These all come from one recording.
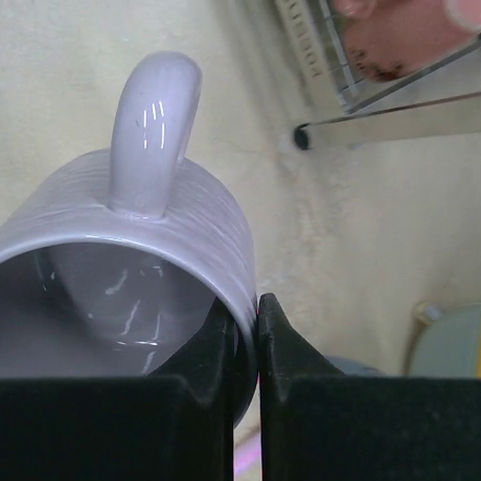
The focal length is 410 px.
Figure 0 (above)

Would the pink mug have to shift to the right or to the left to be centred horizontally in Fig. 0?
Left
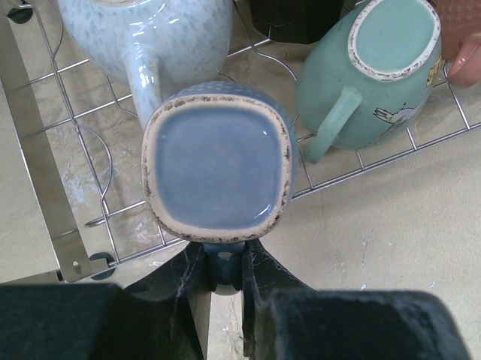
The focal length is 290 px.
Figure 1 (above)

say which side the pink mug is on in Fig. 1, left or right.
Right
